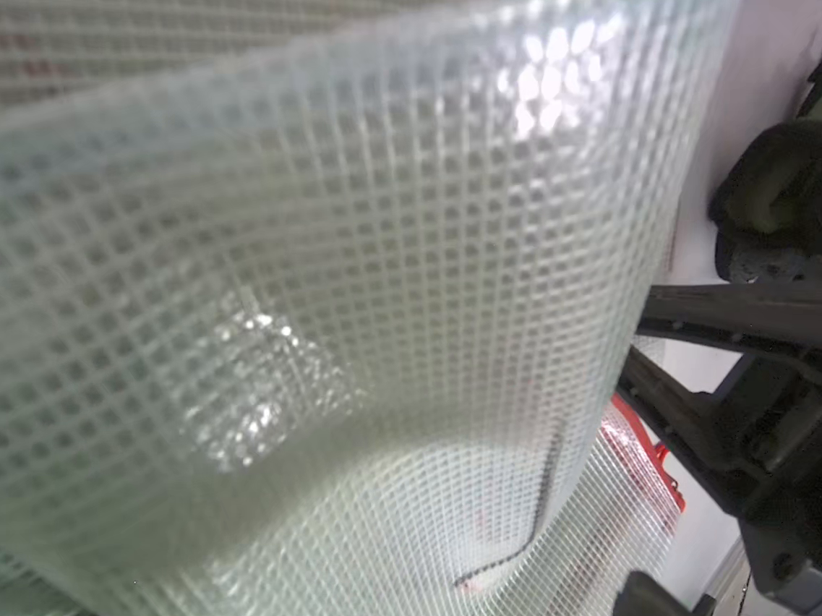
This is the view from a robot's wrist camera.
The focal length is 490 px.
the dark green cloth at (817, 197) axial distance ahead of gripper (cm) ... 16.4
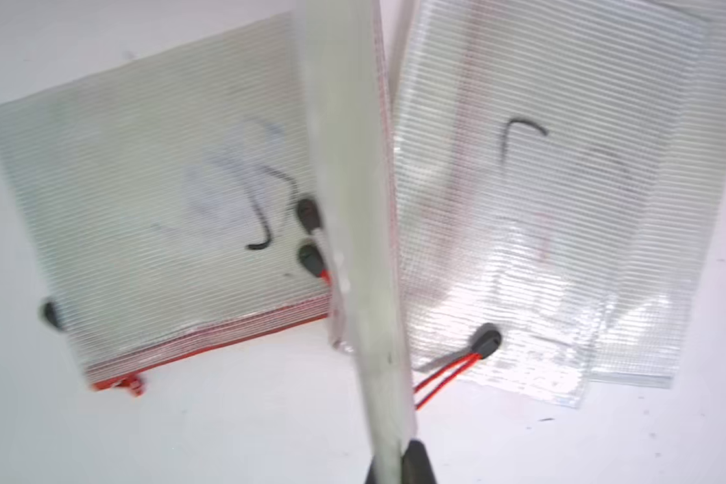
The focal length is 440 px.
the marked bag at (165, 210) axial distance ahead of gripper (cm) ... 19.0
